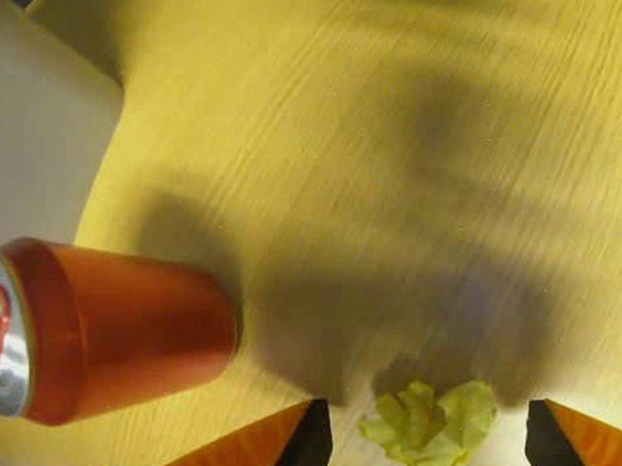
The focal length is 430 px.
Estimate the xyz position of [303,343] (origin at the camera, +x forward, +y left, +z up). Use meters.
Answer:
(0.173, 0.005, -0.052)

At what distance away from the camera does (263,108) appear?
7.55 inches

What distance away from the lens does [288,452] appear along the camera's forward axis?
0.108 m

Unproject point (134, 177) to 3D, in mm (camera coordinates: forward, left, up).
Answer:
(208, 94, 32)

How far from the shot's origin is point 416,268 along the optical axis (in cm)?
16.3

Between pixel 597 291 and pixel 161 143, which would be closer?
pixel 597 291

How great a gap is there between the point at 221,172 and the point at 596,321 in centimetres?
18.0

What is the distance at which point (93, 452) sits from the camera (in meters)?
0.203

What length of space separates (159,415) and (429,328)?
0.145 meters

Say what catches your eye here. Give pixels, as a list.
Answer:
- red pop can (89,330)
- yellow crumpled paper (431,427)

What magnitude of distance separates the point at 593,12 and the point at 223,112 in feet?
0.646

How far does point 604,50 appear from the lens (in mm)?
151

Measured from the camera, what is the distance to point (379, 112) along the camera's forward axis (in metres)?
0.176

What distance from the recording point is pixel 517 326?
0.149 metres

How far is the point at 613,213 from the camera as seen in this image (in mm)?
143

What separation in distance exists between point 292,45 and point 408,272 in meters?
0.137
